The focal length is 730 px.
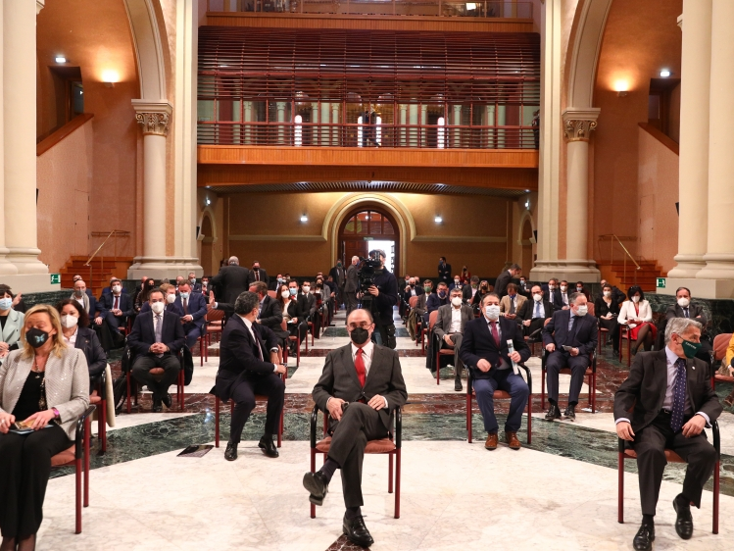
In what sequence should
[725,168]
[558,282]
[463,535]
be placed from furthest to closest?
[558,282] > [725,168] > [463,535]

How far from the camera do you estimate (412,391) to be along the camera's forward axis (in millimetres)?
7688

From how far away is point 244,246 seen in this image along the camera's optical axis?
24.2 m

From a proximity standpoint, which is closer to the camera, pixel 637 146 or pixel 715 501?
pixel 715 501

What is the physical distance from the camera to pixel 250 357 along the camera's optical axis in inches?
206

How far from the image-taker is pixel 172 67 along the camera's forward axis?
1560cm

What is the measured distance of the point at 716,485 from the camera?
3691 millimetres

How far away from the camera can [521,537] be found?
3.63 meters

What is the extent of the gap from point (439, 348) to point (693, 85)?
4.31 m

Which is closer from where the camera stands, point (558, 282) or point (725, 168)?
point (725, 168)

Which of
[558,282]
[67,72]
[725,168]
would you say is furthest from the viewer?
[67,72]

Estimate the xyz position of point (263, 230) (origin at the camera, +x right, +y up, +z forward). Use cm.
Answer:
(-342, 147, 2415)

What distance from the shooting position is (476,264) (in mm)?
24246

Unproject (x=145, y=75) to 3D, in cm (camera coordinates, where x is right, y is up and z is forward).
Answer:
(-460, 417, 1529)

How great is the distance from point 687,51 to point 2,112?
7.69 metres

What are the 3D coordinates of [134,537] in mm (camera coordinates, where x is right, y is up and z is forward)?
(-1141, -1290, 3624)

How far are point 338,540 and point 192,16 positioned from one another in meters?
15.0

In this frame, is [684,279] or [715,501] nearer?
[715,501]

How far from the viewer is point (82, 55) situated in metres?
15.4

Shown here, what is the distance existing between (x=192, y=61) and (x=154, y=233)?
406 cm

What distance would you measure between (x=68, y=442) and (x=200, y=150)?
46.6 ft

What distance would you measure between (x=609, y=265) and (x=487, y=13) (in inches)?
336

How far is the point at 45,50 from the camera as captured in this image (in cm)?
1563
